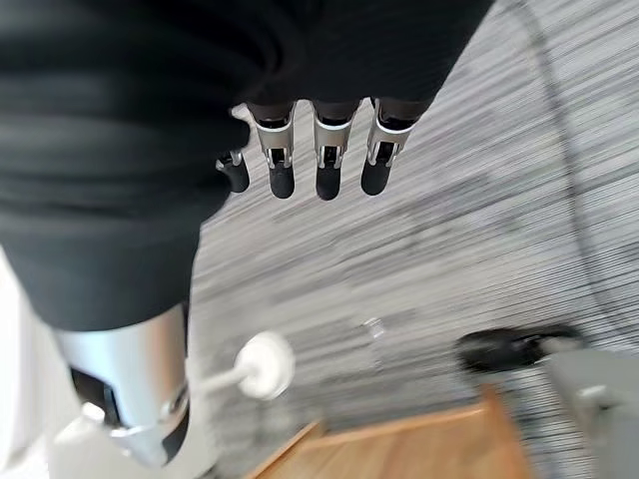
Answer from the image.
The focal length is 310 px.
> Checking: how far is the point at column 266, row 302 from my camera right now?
Approximately 0.755 meters.
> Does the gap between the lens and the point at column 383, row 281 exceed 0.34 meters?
Yes
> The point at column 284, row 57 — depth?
About 0.065 meters from the camera.
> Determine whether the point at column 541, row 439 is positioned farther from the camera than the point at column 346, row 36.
Yes
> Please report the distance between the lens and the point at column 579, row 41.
0.501 meters.
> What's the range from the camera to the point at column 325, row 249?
The camera is 0.688 meters from the point at column 325, row 249.
